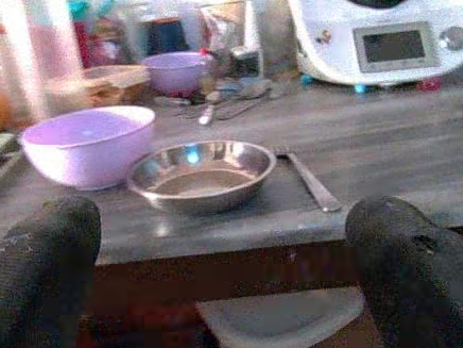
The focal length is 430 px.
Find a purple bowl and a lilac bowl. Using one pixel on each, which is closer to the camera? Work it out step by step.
Purple bowl: at (177, 72), depth: about 75.8 cm
Lilac bowl: at (87, 148), depth: about 39.6 cm
Depths: 39.6 < 75.8
Answer: lilac bowl
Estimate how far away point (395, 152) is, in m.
0.453
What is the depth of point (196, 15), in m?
0.881
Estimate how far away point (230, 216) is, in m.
0.369
